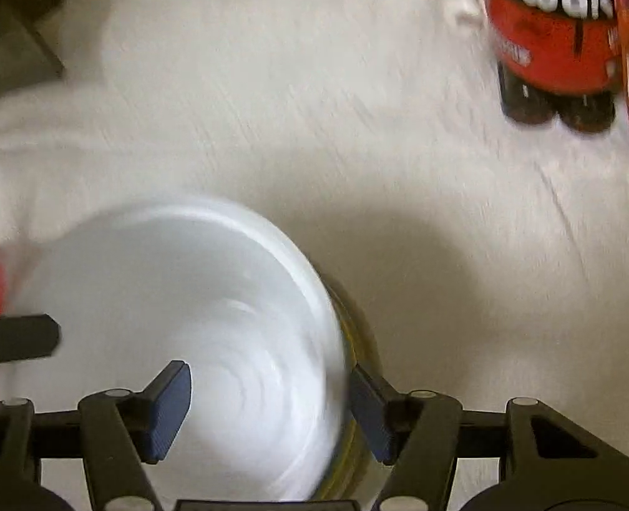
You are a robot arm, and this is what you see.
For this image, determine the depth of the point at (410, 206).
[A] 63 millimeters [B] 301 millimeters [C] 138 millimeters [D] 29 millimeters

B

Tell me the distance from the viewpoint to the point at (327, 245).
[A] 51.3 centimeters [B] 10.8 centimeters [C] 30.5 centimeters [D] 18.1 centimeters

C

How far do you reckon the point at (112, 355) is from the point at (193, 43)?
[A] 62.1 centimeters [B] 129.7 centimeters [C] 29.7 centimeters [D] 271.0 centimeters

C

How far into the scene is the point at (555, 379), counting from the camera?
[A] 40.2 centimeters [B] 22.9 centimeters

B

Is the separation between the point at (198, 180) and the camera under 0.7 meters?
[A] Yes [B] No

A

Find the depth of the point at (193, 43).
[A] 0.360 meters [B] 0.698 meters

A

